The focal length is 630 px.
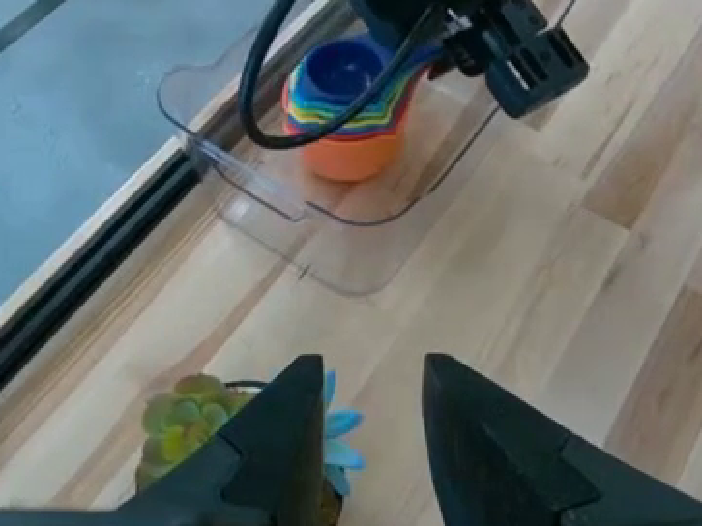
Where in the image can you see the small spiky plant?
(192, 430)

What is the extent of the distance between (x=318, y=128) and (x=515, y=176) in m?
0.167

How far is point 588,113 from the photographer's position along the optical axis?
0.493m

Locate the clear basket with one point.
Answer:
[354, 244]

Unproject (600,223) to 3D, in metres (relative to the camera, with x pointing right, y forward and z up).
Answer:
(0.173, 0.443, 0.027)

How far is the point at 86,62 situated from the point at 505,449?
1.927 m

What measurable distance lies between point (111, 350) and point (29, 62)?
1669mm

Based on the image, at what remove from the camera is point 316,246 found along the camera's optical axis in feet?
1.421

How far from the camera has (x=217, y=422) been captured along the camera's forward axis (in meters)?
0.290

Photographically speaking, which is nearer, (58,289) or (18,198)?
(58,289)

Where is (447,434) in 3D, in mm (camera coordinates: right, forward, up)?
(14, 91, -25)

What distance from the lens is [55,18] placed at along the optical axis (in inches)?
72.07

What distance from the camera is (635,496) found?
0.062 metres

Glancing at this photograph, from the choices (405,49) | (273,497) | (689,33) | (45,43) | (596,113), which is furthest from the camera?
(45,43)

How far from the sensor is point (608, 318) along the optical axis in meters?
0.409

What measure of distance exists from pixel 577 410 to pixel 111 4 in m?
1.913

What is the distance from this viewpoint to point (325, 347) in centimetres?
39.7

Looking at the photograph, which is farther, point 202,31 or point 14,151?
point 202,31

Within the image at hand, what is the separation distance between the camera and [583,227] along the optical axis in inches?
17.42
